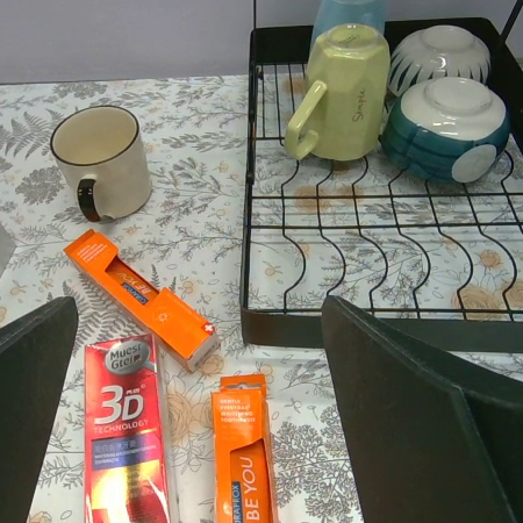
Prompt: If the gripper closed right now aiming at the cream mug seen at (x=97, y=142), on which side of the gripper, from the camera's view, would the cream mug be left behind, right or left? Answer in JSON.
Response: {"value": "left"}

Prompt: With the picture turned half a revolution, where would the gripper lie relative to the cream mug, left or right? Answer in JSON.
Response: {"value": "left"}

